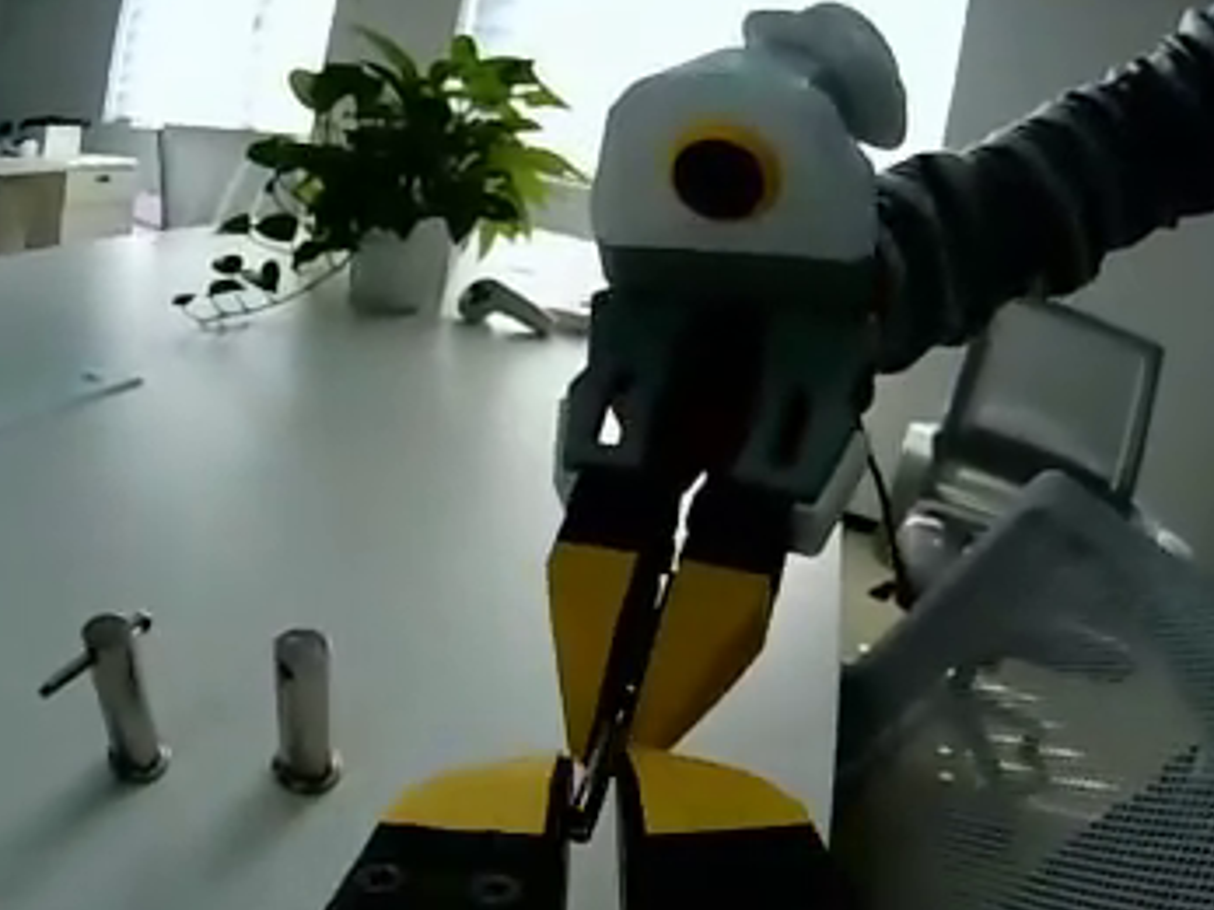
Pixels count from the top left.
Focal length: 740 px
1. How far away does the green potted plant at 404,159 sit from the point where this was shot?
about 822mm
